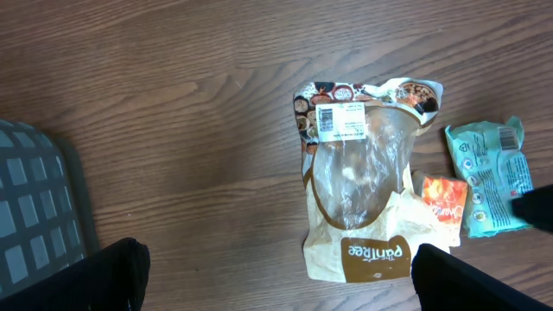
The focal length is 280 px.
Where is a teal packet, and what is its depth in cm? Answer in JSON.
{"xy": [485, 142], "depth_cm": 29.6}
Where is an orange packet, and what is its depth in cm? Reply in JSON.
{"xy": [441, 190], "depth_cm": 29.3}
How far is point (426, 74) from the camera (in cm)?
31.1
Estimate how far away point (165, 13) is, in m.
0.313
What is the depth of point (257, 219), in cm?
32.9
